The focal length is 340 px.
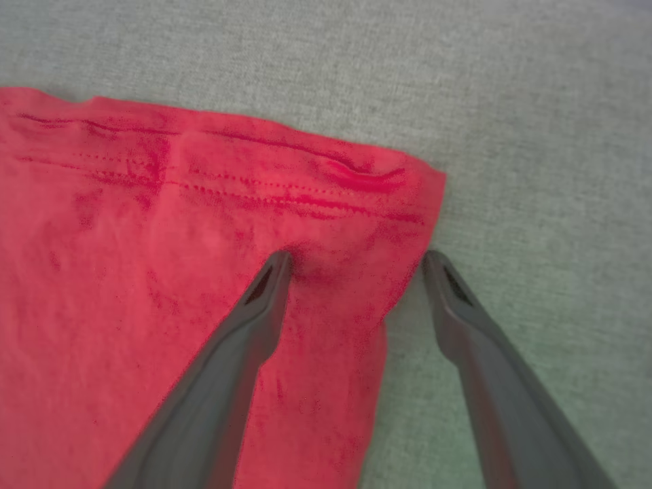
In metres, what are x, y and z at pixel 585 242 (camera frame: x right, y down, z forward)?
(0.091, -0.001, 0.107)

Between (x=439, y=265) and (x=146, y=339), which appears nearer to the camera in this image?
(x=439, y=265)

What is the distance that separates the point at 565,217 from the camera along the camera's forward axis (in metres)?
0.11

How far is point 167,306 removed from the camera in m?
0.12

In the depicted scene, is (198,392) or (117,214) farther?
(117,214)

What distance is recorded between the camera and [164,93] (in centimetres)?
13.4

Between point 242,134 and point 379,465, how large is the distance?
12.7 cm

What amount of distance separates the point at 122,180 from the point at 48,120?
4.4 centimetres

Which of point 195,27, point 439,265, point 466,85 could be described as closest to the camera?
point 439,265

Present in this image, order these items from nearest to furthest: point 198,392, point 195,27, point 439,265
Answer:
point 198,392, point 439,265, point 195,27

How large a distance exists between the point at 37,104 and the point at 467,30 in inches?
6.93

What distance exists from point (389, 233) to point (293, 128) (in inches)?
2.09

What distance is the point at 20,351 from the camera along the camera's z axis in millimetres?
129

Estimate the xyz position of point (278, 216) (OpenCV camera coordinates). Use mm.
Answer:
(-17, -10, 119)

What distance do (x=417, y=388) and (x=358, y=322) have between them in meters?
0.03

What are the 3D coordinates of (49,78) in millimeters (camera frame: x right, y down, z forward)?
(-118, -71, 143)

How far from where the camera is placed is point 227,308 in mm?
119

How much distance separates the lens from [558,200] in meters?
0.11

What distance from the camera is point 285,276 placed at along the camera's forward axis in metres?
0.10

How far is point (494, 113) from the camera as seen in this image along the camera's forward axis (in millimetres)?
117

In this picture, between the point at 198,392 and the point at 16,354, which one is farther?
the point at 16,354

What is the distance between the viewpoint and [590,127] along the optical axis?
110 millimetres

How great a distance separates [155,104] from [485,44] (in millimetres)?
130
